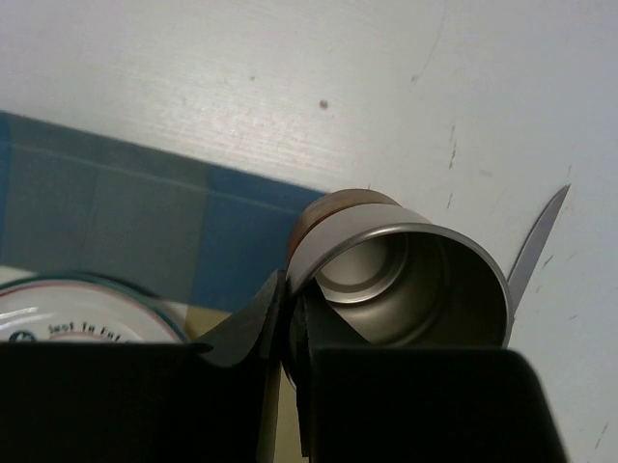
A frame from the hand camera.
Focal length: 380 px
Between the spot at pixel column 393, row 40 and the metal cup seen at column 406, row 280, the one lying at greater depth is the spot at pixel column 393, row 40.
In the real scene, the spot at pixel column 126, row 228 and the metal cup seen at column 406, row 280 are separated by 0.205 m, point to point.
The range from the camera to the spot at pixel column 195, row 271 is 0.288 m.
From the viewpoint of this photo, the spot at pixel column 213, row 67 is 0.271 m away.
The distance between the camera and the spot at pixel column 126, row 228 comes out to 0.277 m.
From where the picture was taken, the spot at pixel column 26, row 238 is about 0.270 m away.
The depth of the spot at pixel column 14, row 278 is 0.273 m.
